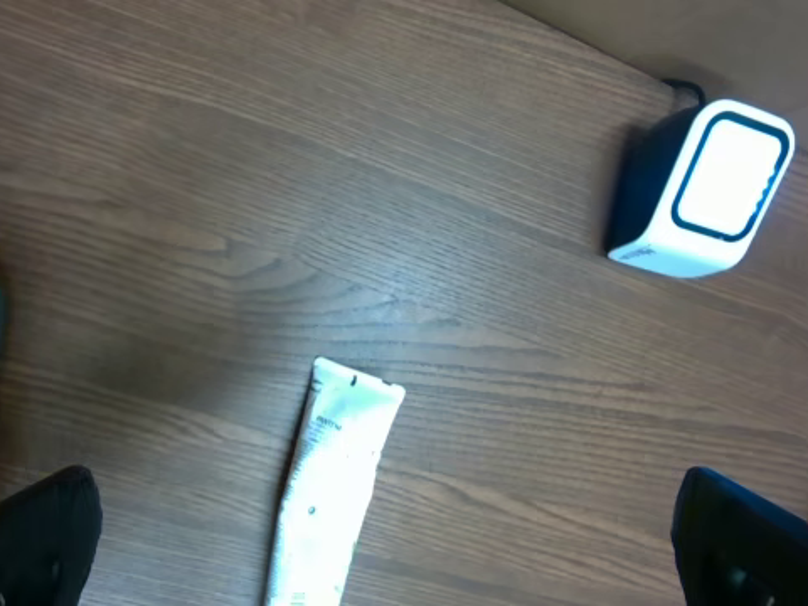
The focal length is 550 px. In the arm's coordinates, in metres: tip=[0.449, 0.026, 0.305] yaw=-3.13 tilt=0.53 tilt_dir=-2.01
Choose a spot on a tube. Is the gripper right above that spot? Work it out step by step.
Tube: at (350, 406)
Where the gripper would land: (269, 358)
Offset right in the picture ≈ 0.057 m
Offset up in the picture ≈ -0.033 m
Picture right, in the arm's axes = (cos(yaw), sin(yaw)) = (cos(-3.13), sin(-3.13)) = (-1.000, -0.012)
Picture up, in the arm's axes = (-sin(yaw), cos(yaw)) = (0.012, -1.000)
Move = offset right * picture right + offset up * picture up = 0.057 * (-1.000, -0.012) + (-0.033) * (0.012, -1.000) = (-0.057, 0.032) m
Target = tip + move = (0.449, 0.026) + (-0.057, 0.032) = (0.392, 0.058) m
Length of the move = sqrt((-0.057)^2 + 0.032^2) = 0.065 m
Lined up (within 0.02 m)? 0.065 >= 0.02, so no
